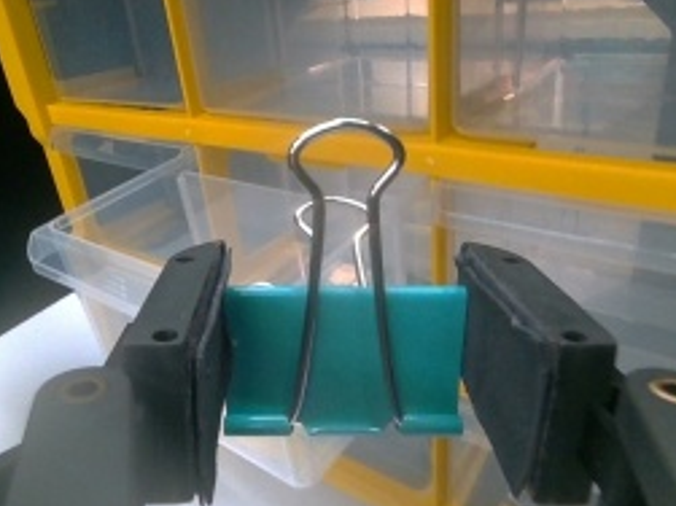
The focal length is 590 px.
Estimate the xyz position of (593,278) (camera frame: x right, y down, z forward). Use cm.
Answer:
(8.1, 0.8, 19.3)

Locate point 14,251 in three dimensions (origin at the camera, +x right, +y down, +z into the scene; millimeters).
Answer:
(-697, -3, 1205)

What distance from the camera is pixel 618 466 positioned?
0.220 ft

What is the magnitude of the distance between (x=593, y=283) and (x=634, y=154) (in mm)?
42

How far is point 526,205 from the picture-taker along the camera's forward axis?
0.194 meters

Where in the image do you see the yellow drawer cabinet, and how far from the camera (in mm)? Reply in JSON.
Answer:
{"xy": [650, 184], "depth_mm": 171}

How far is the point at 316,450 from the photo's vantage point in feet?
0.642

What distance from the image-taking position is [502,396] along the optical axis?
0.083 meters

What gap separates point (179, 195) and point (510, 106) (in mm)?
150

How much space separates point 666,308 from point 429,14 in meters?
0.115

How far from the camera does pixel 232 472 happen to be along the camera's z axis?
35.3 cm

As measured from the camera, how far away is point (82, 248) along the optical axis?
0.198 meters

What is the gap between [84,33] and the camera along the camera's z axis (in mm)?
298

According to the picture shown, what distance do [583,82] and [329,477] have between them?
0.794 ft

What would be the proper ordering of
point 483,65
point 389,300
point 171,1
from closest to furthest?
point 389,300 < point 483,65 < point 171,1

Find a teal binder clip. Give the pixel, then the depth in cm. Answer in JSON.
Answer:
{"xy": [343, 359], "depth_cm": 9.0}

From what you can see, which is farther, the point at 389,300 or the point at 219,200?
the point at 219,200

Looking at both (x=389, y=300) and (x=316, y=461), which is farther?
(x=316, y=461)

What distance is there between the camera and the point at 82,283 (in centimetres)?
19.3
